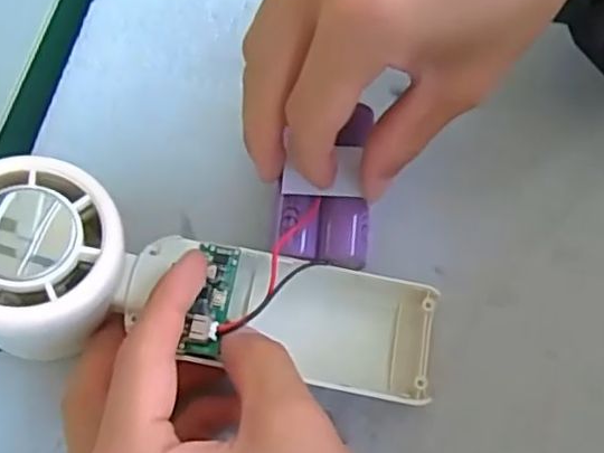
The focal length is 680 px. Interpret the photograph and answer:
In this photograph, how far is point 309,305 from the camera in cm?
24.2

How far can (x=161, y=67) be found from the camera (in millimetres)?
293

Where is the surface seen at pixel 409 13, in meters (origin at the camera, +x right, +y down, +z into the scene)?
(0.028, -0.056, 0.178)

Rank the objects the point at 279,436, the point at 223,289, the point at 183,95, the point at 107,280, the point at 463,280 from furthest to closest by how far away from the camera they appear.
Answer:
the point at 183,95, the point at 463,280, the point at 223,289, the point at 107,280, the point at 279,436

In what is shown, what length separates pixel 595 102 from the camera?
0.927 feet

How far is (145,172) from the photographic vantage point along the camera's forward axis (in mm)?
278

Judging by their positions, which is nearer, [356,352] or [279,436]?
[279,436]

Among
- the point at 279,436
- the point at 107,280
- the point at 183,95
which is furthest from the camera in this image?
the point at 183,95

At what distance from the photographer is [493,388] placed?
0.243 m

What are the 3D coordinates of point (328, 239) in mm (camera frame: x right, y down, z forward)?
(10, 5, 246)

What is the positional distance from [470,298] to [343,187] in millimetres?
64

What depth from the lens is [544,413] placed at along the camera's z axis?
23.9cm

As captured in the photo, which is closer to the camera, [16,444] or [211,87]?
[16,444]

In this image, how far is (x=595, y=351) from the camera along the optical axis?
244 millimetres

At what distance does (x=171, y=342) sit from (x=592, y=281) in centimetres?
15.7

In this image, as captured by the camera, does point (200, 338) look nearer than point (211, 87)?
Yes

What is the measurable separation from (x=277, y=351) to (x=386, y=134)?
0.079 m

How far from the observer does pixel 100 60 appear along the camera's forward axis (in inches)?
11.55

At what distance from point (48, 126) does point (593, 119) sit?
0.745 ft

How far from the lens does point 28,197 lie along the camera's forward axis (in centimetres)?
21.0

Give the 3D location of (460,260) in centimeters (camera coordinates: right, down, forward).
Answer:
(6.1, 1.3, 25.9)

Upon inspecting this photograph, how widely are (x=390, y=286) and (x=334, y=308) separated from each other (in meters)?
0.022
